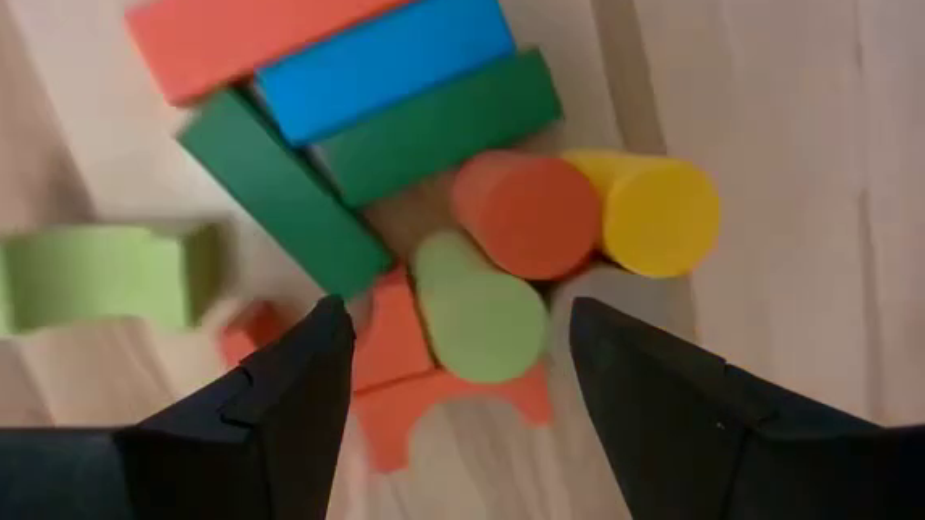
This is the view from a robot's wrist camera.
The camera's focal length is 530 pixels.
Q: how far is the green bar at (478, 113) in front of gripper along the direction its pointing
Give it in meters. Leave out the unit.
A: 0.072
Q: how far is the blue bar at (410, 50) in front of gripper along the direction its pointing
Give it in meters. Leave out the unit.
A: 0.073
Q: how far is the yellow cylinder at (661, 202) in front of gripper along the direction its pointing
Give it in meters. Leave out the unit.
A: 0.024
